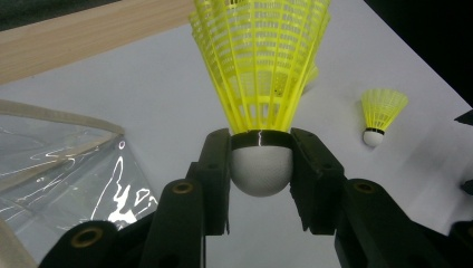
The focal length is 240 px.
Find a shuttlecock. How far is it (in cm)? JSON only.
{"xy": [385, 102], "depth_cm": 35.3}
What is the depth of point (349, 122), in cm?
38.4
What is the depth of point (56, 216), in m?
0.246
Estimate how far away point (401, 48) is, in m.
0.481
